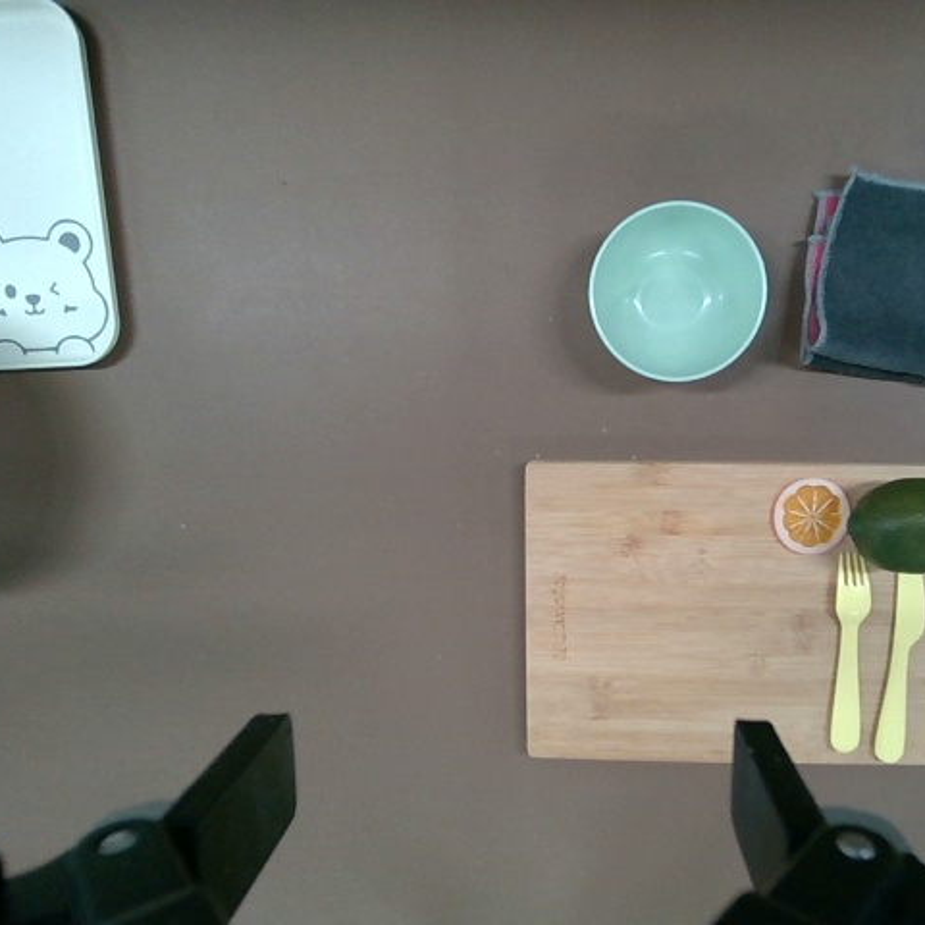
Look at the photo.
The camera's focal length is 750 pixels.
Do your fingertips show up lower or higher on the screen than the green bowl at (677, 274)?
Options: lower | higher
lower
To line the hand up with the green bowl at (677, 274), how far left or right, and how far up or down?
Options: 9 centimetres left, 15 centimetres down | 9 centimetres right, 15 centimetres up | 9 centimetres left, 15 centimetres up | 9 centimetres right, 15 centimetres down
9 centimetres right, 15 centimetres up
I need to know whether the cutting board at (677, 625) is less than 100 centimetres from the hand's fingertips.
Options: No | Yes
Yes
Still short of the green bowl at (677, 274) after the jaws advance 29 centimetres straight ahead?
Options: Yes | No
Yes
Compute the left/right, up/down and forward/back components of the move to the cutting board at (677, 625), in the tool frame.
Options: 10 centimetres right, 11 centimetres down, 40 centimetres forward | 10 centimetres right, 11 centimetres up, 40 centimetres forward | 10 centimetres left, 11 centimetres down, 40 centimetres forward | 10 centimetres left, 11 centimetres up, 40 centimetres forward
10 centimetres right, 11 centimetres down, 40 centimetres forward
